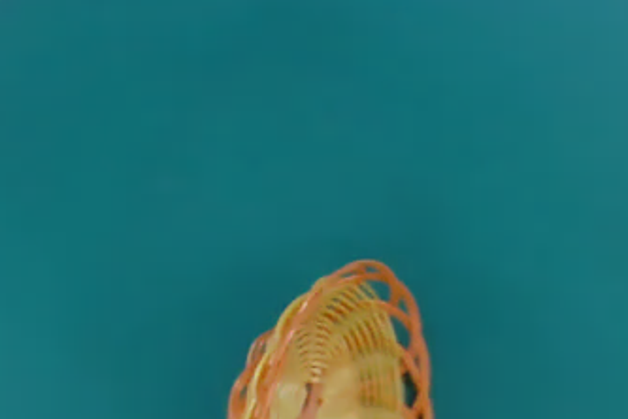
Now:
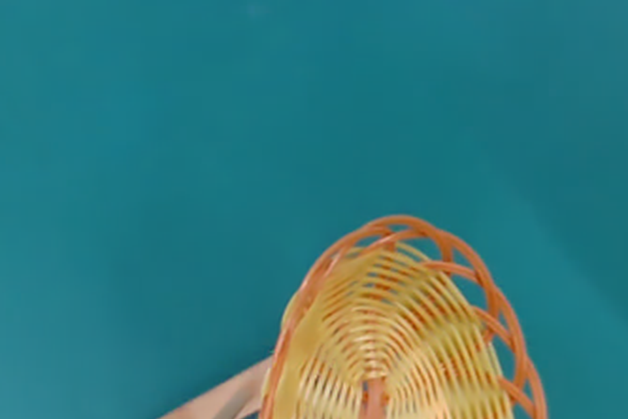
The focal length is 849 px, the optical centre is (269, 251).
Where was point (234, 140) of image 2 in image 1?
[149, 306]
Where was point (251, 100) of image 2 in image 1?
[166, 267]
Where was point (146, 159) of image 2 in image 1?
[58, 328]
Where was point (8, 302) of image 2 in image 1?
out of view
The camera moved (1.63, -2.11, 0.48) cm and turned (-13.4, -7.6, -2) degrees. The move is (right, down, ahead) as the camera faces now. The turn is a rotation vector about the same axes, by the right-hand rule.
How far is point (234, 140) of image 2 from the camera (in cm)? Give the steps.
Same point in image 1: (149, 306)
Lens distortion: small
With the camera's turn undone = (149, 306) rotated by (13.4, 7.6, 2) degrees = (264, 104)
Parallax in y = 104 - 140 = -36 px
Pixels from centre = 104 - 251 = -147 px
Depth = (focal length * move down - pixels from centre * move ahead) / parallax = (849 * (-2.11) - (-147) * 0.48) / (-36) = (-1791.39 - (-70.56)) / (-36) = -1720.83 / (-36) = 47.8 cm
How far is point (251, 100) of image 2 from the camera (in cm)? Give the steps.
Same point in image 1: (166, 267)
Lens distortion: small
With the camera's turn undone = (166, 267) rotated by (13.4, 7.6, 2) degrees = (282, 64)
Parallax in y = 64 - 100 = -36 px
Pixels from centre = 64 - 251 = -187 px
Depth = (focal length * move down - pixels from centre * move ahead) / parallax = (849 * (-2.11) - (-187) * 0.48) / (-36) = (-1791.39 - (-89.76)) / (-36) = -1701.63 / (-36) = 47.3 cm
